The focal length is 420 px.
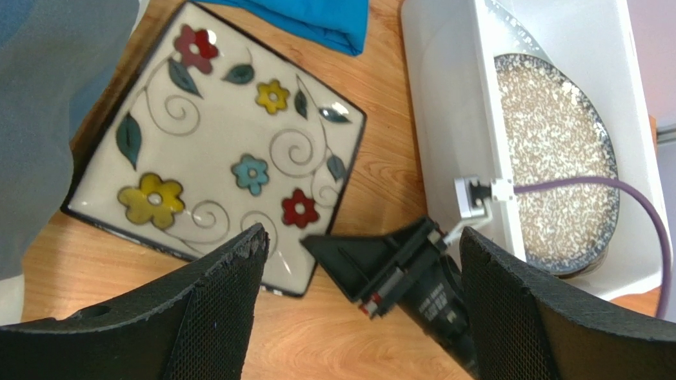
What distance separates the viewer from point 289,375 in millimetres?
401

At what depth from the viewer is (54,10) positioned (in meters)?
0.15

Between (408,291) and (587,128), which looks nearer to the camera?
(408,291)

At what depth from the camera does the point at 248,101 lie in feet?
1.32

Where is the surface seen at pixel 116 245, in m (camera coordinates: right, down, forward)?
(-0.177, 0.044, 0.346)

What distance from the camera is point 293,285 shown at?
0.41 m

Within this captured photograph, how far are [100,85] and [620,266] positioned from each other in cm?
58.6

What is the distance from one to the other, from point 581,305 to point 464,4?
1.315 ft

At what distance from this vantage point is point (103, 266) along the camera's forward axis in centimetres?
34.0

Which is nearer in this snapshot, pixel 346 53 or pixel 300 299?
pixel 300 299

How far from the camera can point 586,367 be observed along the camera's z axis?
61 millimetres

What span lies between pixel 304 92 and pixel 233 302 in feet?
1.13

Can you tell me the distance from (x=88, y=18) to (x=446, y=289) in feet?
1.00

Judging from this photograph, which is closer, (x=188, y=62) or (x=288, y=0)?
(x=188, y=62)

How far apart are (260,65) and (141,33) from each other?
10.6cm

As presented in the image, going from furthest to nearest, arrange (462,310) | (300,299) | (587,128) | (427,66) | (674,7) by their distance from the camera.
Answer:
(674,7) > (587,128) > (427,66) > (300,299) > (462,310)

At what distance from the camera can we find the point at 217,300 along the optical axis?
100mm

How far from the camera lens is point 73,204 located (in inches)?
12.59

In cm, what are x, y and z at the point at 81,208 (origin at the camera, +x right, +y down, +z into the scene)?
(-19.1, 1.3, 32.3)

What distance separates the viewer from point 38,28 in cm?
14.8

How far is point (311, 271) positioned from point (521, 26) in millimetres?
427

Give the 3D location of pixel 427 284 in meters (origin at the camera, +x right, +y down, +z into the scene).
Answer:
(0.077, 0.080, 0.353)

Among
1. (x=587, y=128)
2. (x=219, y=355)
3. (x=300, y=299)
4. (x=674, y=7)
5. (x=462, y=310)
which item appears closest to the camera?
(x=219, y=355)
